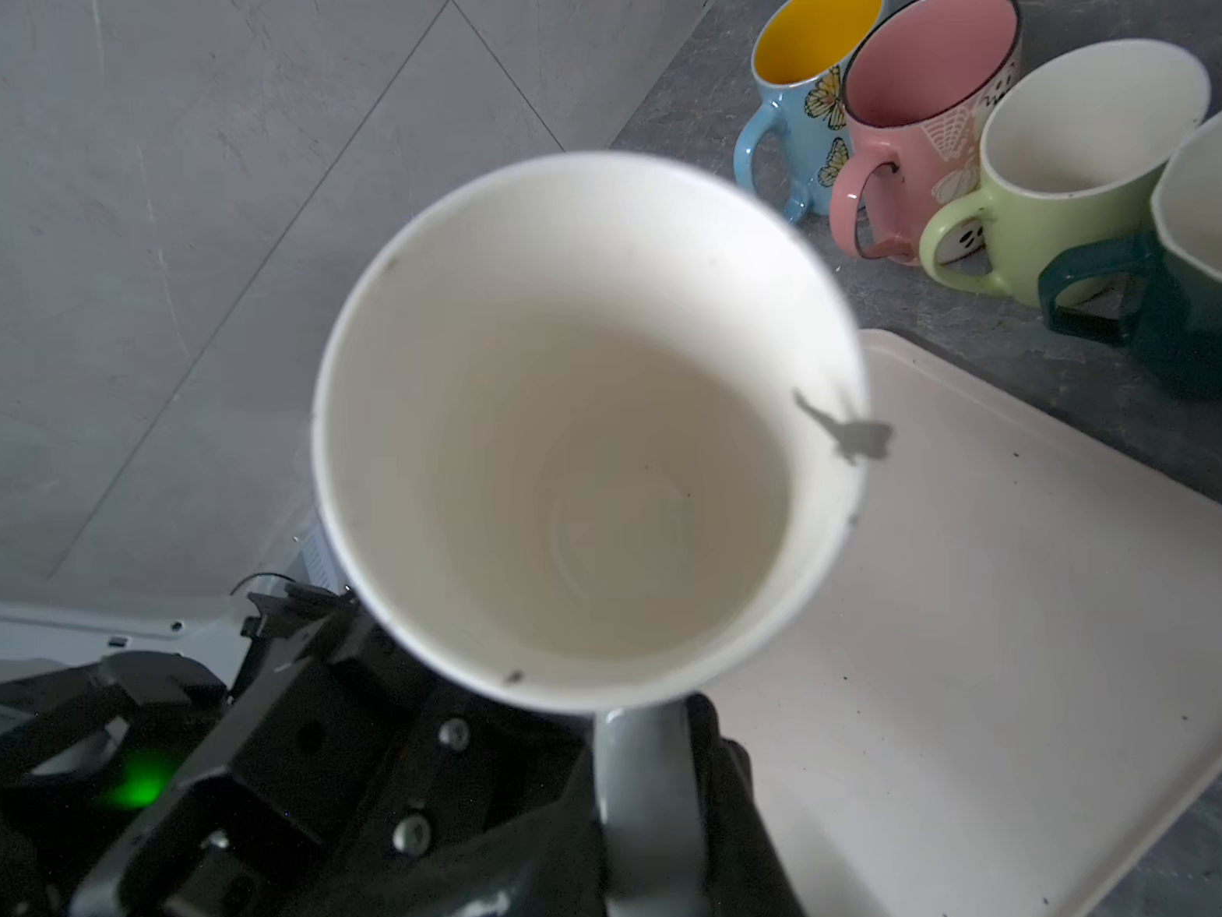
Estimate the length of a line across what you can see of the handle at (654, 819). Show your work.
True size ≈ 1.4 cm
Opposite edges: (601, 824), (704, 815)
Apparent size = √((704 - 601)² + (824 - 815)²) = 103 px
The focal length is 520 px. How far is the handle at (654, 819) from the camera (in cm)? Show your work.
Distance = focal length · true size / apparent size = 520 · 1.4 / 103 = 7.1 cm
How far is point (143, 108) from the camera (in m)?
0.436
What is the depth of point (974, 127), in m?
0.270
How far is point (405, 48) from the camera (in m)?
0.519
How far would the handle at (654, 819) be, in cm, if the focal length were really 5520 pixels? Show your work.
Distance = focal length · true size / apparent size = 5520 · 1.4 / 103 = 75.0 cm
